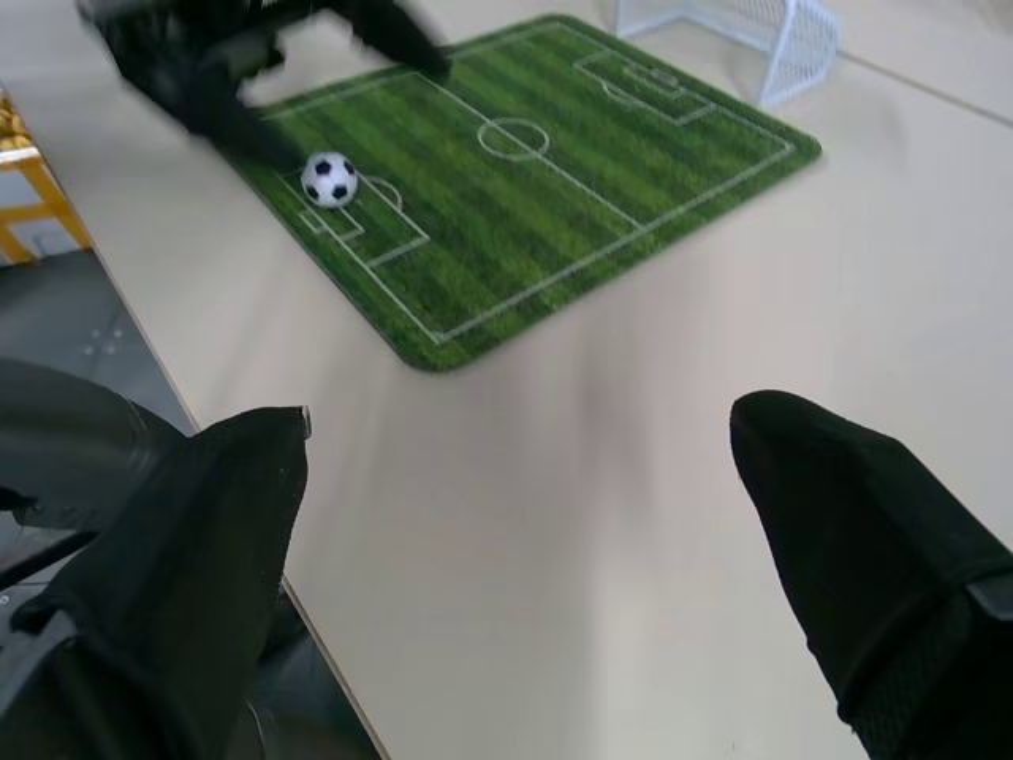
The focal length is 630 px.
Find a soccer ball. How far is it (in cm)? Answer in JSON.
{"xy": [328, 174], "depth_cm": 26.3}
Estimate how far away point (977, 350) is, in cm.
22.2
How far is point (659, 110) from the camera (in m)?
0.325
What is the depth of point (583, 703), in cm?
15.2
